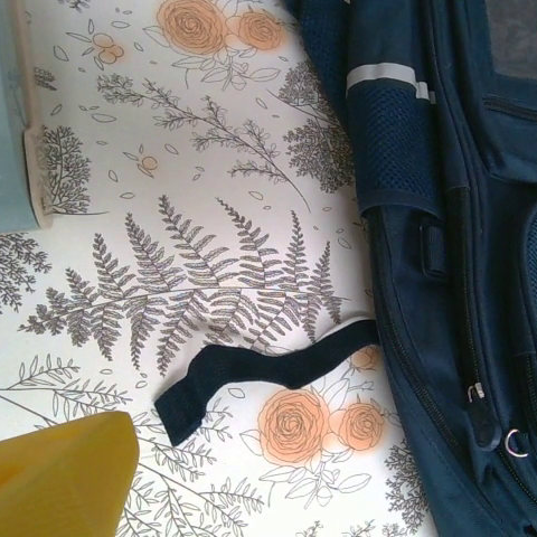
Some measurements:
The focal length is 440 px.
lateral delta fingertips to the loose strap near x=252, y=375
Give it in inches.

Left 1.6 inches

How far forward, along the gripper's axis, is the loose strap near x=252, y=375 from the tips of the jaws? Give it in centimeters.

9.1 centimeters

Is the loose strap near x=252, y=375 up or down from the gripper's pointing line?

Down

